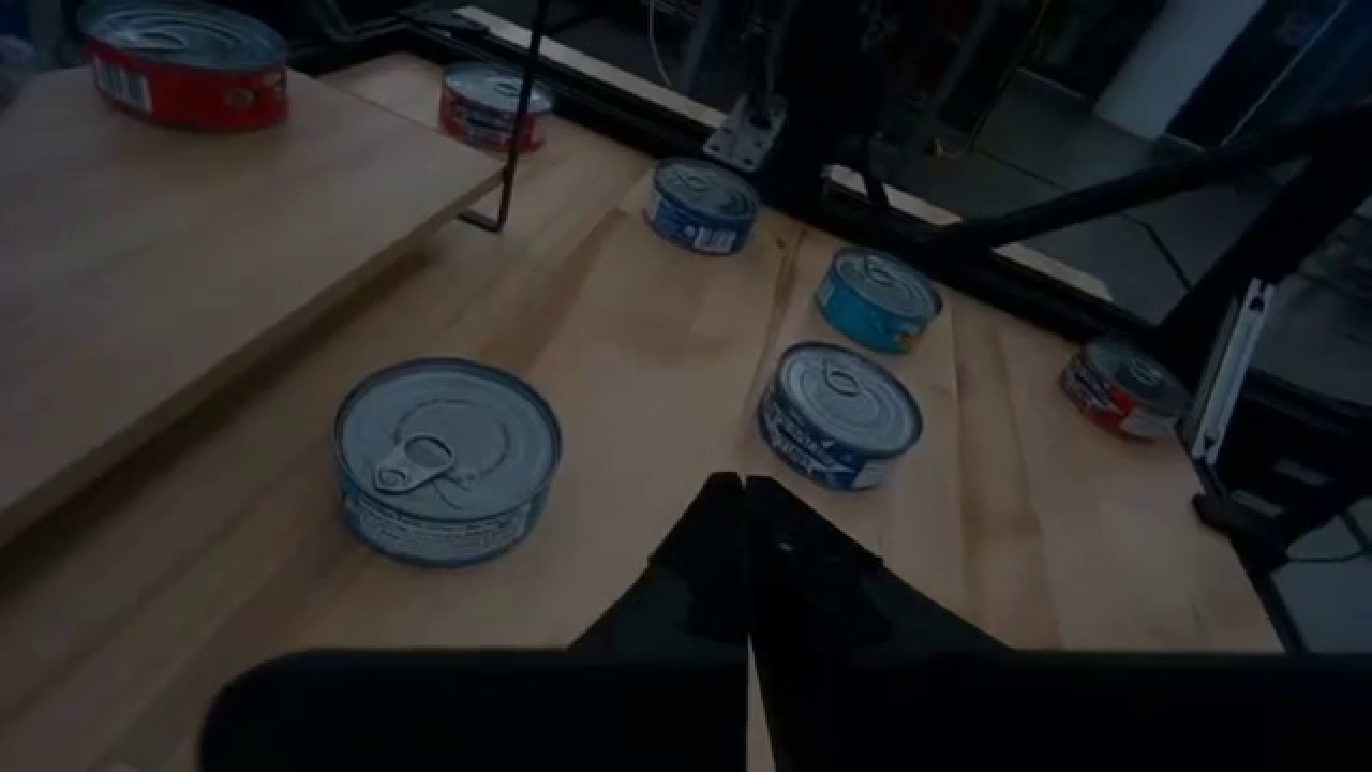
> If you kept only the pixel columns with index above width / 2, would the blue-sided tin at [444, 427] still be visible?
no
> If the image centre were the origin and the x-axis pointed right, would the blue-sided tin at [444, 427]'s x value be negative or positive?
negative
